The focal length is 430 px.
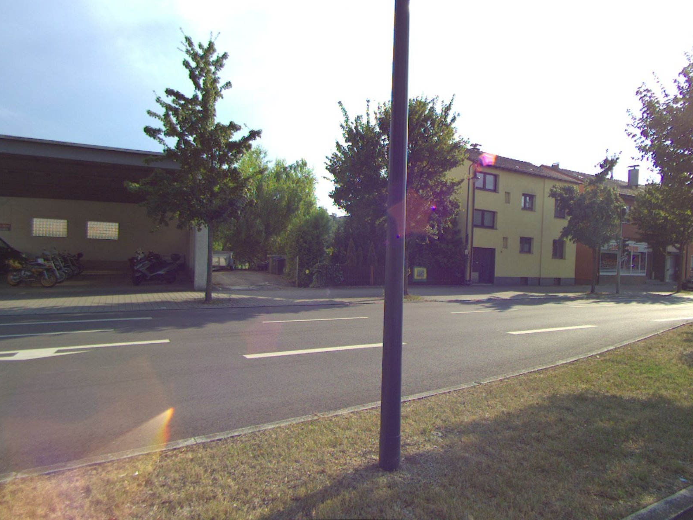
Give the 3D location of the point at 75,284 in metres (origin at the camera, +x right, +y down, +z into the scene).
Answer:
(-10.59, 0.93, 16.97)

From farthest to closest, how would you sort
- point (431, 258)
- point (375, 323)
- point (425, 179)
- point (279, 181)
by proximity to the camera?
point (279, 181), point (431, 258), point (425, 179), point (375, 323)

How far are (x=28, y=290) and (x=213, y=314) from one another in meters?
8.34

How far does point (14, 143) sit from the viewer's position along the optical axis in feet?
48.2

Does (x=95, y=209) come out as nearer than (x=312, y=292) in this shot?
No

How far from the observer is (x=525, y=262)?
28.0 metres

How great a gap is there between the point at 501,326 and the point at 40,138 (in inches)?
625

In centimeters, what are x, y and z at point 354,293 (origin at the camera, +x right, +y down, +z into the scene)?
(32, 133, 1758)

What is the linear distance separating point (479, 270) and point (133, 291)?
1919 cm

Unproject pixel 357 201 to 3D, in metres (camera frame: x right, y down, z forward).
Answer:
(0.43, -2.19, 16.58)

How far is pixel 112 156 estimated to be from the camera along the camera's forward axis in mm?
16102

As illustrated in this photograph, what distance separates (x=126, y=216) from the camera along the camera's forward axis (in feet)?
109

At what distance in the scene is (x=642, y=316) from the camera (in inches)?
479

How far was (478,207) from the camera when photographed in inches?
1026

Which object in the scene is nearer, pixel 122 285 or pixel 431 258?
pixel 122 285

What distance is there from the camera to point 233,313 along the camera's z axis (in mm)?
11099

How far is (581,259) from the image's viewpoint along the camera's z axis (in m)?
33.0

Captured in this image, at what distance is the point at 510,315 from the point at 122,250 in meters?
30.6

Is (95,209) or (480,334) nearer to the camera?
(480,334)

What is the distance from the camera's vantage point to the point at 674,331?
8.83 m

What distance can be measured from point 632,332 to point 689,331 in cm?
104

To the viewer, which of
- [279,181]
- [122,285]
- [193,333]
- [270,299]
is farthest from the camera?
[279,181]

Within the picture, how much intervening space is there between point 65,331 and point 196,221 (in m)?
7.29
